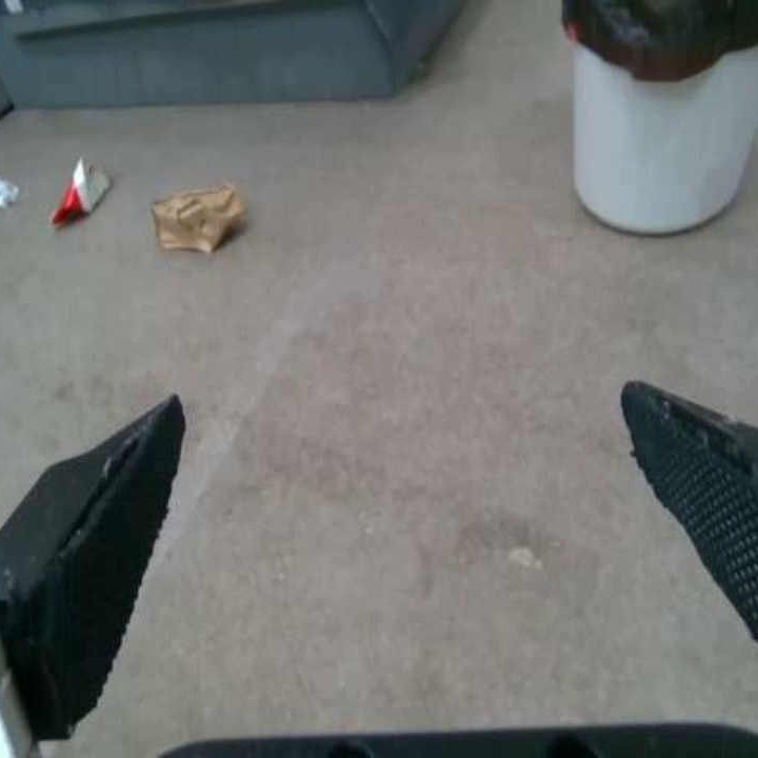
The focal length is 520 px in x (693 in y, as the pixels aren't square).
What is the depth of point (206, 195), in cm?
90.9
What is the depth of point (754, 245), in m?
0.60
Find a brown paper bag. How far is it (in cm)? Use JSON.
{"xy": [195, 219], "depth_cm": 90.3}
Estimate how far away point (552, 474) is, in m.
0.48
